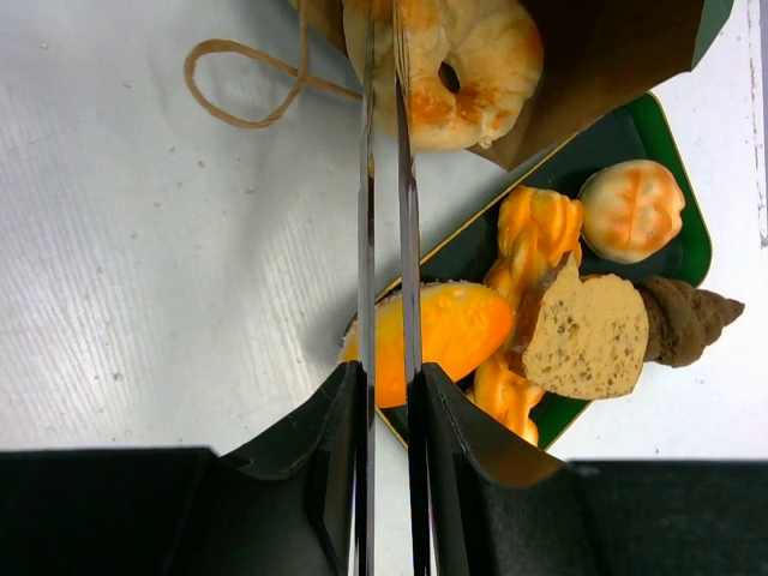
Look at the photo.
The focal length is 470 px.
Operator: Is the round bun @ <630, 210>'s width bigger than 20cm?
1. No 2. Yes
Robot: 1
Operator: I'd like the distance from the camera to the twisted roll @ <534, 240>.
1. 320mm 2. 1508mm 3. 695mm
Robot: 1
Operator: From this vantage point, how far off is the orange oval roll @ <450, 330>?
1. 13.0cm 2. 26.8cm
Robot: 2
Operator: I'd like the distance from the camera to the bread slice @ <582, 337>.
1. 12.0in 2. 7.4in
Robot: 1
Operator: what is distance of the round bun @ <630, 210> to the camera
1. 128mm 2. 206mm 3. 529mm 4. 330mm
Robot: 4
